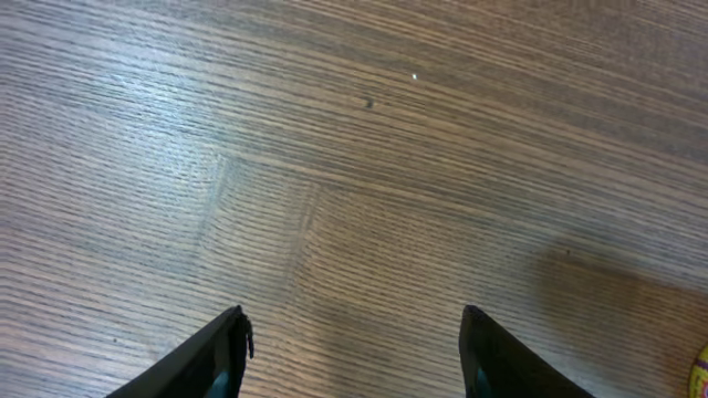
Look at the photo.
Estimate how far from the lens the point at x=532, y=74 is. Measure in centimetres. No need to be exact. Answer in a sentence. Measured from the camera, the point at x=532, y=74 is 14 cm away.
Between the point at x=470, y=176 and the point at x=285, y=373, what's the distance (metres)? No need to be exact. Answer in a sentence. In the real scene, the point at x=470, y=176 and the point at x=285, y=373 are separated by 0.11 m, point to point.
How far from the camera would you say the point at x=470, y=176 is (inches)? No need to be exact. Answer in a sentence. The point at x=470, y=176 appears at a camera distance of 6 in.
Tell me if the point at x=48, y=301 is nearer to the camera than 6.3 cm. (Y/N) N
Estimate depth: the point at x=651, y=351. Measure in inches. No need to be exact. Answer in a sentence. The camera sees the point at x=651, y=351 at a depth of 6 in.
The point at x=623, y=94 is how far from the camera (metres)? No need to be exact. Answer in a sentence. From where the picture was taken, the point at x=623, y=94 is about 0.14 m away.
